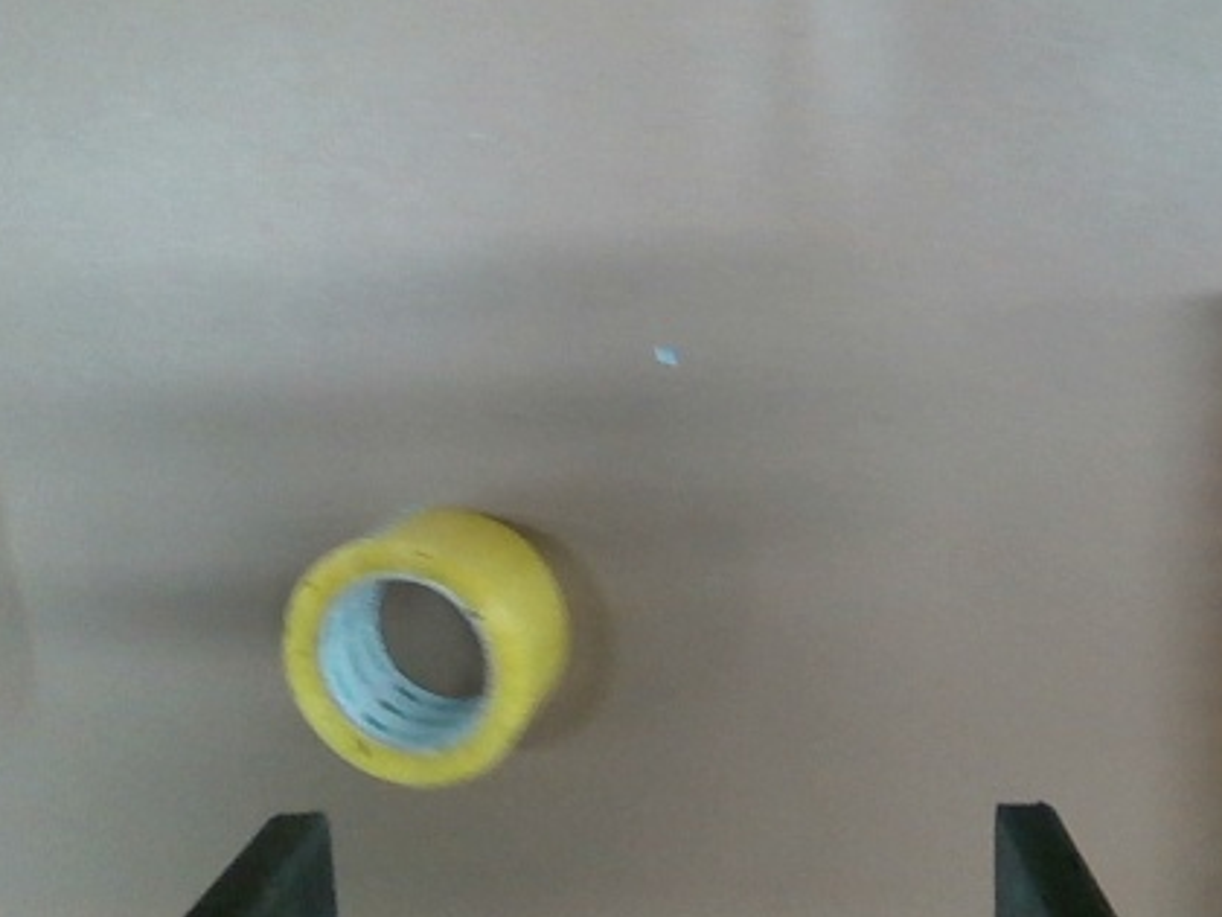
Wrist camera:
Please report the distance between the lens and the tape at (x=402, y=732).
~451 millimeters.
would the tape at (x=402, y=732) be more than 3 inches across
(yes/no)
Yes.
